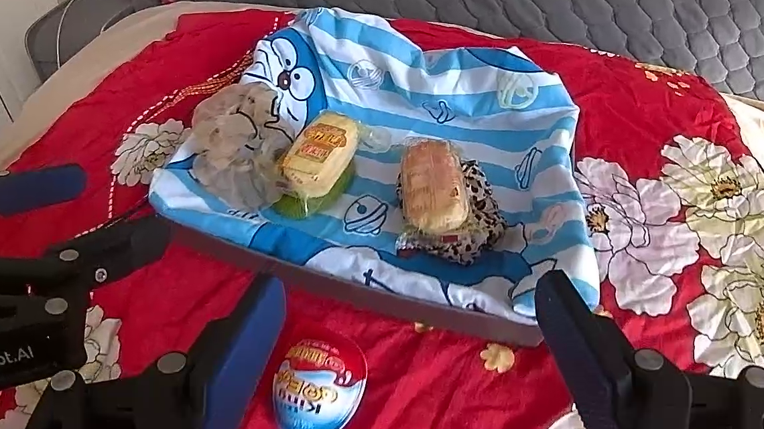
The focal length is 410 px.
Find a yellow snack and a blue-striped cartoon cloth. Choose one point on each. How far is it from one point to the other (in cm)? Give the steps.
Yellow snack: pixel (325, 146), depth ≈ 30.7 cm
Blue-striped cartoon cloth: pixel (508, 113), depth ≈ 35.8 cm
Difference in the image plane ≈ 15.4 cm
Depth difference = 35.8 - 30.7 = 5.1 cm
Total distance = √(difference in the image plane² + depth difference²) = √(15.4² + 5.1²) = 16.2 cm
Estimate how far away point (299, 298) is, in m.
0.269
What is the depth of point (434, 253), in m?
0.274
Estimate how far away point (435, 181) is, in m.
0.276
